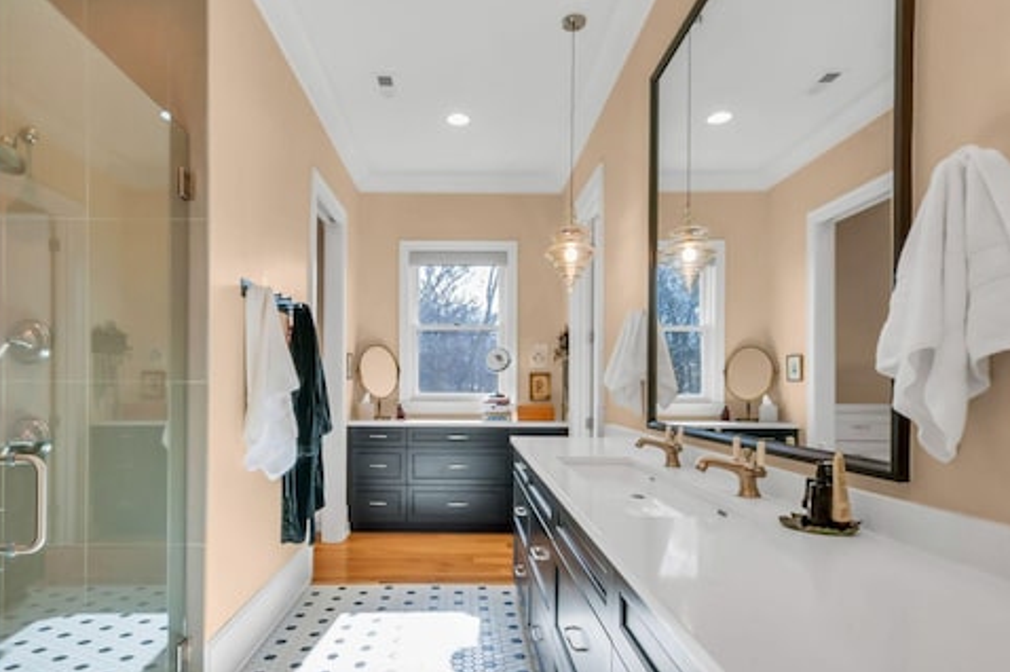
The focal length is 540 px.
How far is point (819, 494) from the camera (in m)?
1.113
